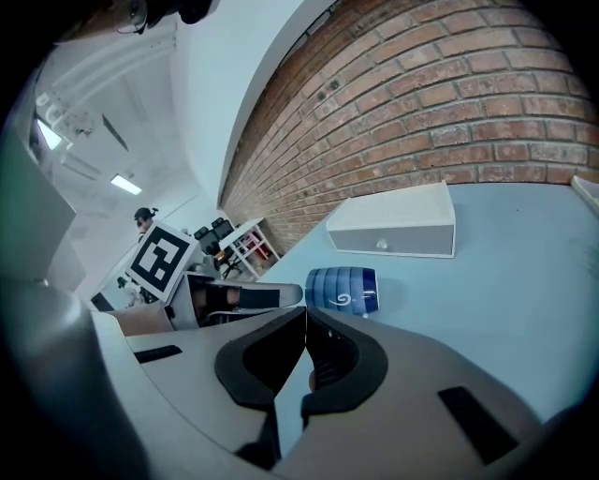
### Has pixel x=182, y=221 got more than 800 centimeters of space between it and the camera?
a) Yes
b) No
b

### Is pixel x=239, y=294 further back in the scene than pixel x=255, y=253?
a) No
b) Yes
a

### is the camera less than 8 centimeters away from pixel x=246, y=292
a) No
b) Yes
a

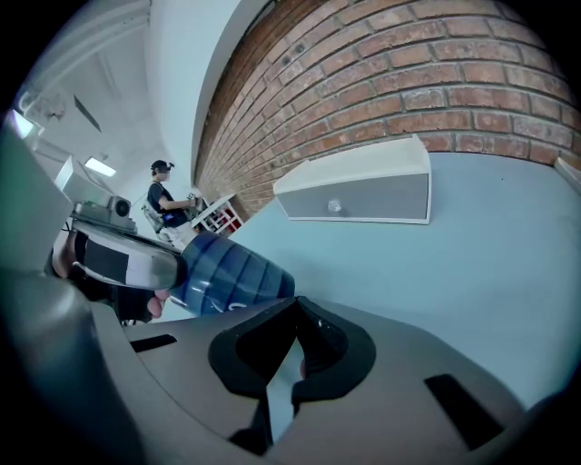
### Has pixel x=250, y=189 got more than 80 centimeters of space between it and the camera?
a) Yes
b) No
a

### Is pixel x=324, y=199 further back in the scene than pixel x=187, y=178?
a) Yes
b) No
b

### is the camera less than 26 centimeters away from pixel x=315, y=198
a) Yes
b) No
a

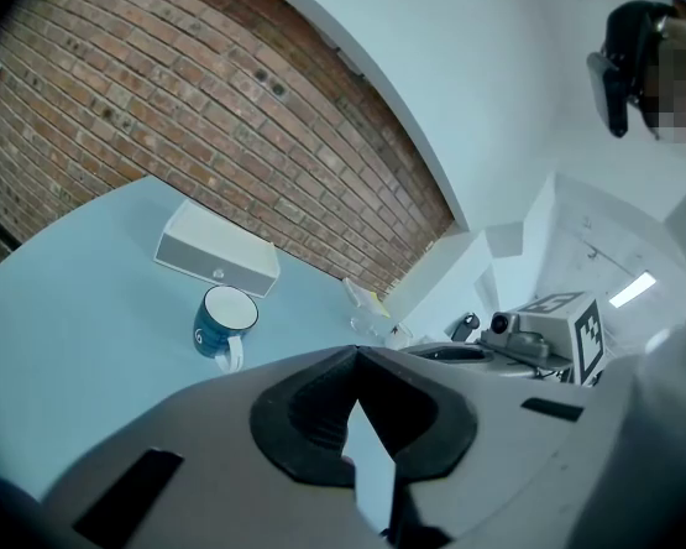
### Has pixel x=247, y=251 got more than 16 centimeters of space between it and the camera?
a) Yes
b) No
a

### Is pixel x=261, y=94 further back in the scene than pixel x=364, y=142?
a) No
b) Yes
a

### is the camera less than 30 centimeters away from pixel x=287, y=239
a) No
b) Yes
a

